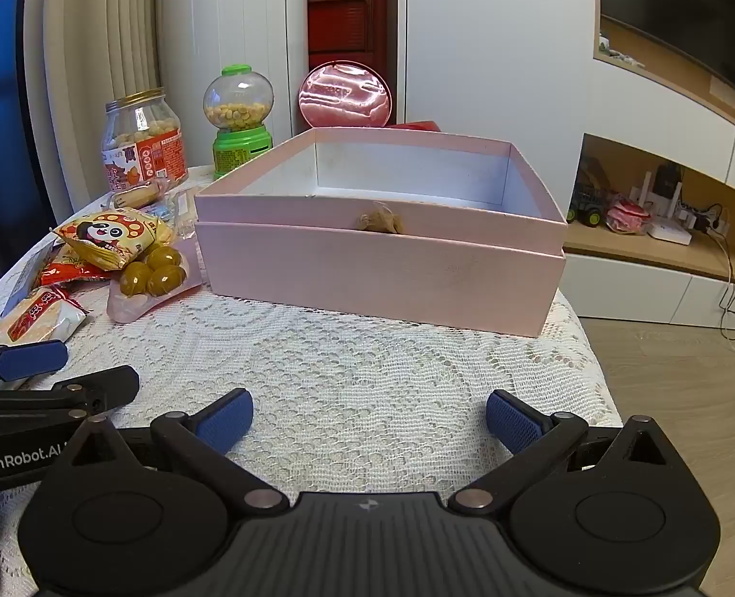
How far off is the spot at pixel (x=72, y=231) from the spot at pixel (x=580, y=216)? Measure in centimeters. 116.2 cm
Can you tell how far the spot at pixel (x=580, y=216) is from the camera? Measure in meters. 0.938 m
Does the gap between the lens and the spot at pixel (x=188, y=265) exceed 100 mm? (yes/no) yes
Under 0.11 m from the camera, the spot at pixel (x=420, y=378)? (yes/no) no
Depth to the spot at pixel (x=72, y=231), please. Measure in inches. 8.0 in
